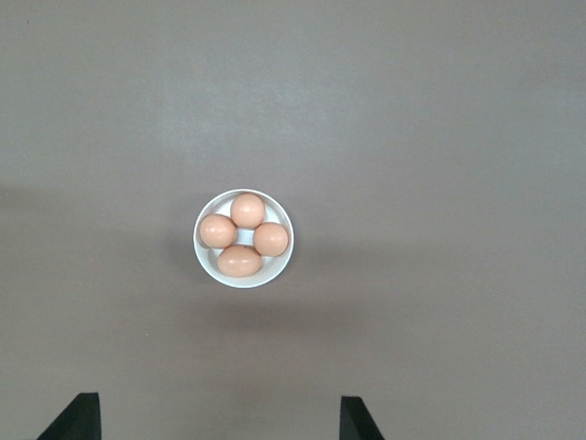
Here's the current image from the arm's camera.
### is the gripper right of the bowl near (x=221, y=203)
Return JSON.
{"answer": true}

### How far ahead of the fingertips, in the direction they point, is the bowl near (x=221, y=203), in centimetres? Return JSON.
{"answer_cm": 35.1}

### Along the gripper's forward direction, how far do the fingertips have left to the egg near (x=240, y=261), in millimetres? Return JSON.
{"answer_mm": 331}

